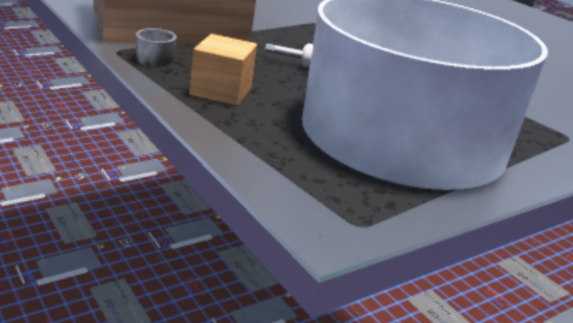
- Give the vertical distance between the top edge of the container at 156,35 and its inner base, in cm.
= 2.2
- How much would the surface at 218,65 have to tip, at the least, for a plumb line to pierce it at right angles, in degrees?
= 90
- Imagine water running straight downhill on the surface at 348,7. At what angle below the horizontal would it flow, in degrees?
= 89
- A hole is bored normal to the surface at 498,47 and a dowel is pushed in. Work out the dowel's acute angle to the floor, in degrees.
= 1
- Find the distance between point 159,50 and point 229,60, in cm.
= 9.4
